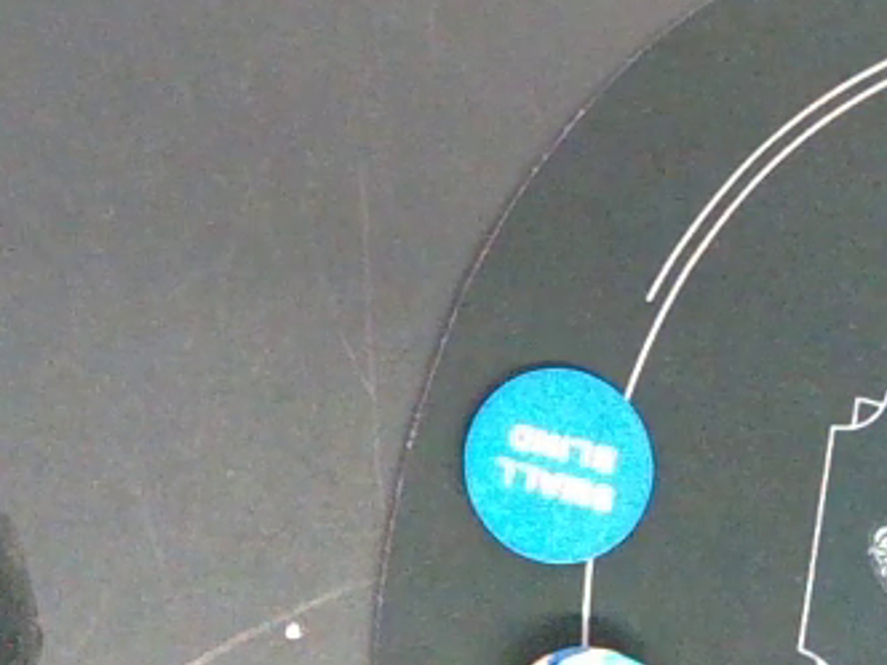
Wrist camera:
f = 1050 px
the blue disc at (554,450) L-R distance from jaws (cm; count right as positive):
0.9
forward gap from fingertips along the tool axis to the blue disc at (554,450) (cm):
14.4
